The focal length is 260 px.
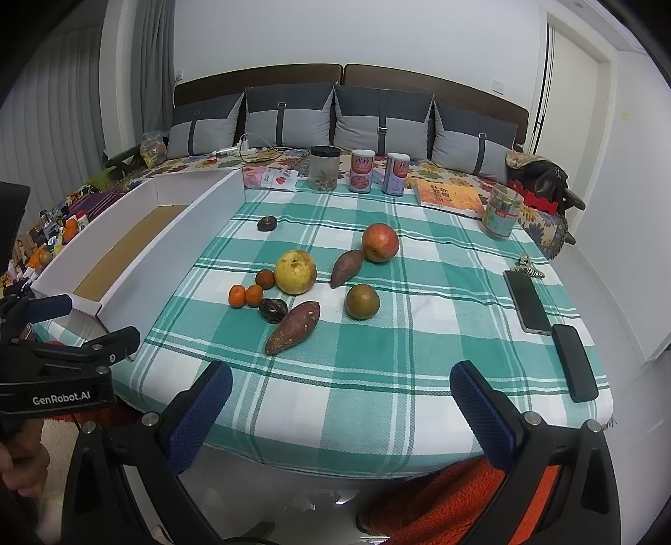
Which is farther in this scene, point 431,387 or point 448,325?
point 448,325

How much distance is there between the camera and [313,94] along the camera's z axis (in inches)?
46.35

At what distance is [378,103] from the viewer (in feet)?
3.850

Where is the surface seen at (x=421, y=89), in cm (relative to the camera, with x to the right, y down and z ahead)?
(50.8, -122.5, 118.2)

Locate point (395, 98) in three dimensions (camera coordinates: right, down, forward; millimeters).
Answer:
(322, -1084, 1155)

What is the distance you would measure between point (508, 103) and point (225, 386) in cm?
200.4

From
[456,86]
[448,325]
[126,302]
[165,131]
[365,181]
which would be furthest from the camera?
[165,131]

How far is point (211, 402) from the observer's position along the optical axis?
8.9 centimetres

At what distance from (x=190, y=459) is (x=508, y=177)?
5.795 ft

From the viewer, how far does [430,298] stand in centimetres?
40.1

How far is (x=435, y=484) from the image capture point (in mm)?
253

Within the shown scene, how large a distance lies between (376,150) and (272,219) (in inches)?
42.35

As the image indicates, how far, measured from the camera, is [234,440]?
245mm

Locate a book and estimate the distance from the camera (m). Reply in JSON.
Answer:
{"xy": [451, 196], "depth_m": 0.678}

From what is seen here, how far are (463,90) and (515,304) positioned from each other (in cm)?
154.2

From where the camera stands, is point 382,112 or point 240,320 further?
point 382,112

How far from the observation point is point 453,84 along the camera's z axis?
1.115 meters

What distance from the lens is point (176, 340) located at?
31.0 cm
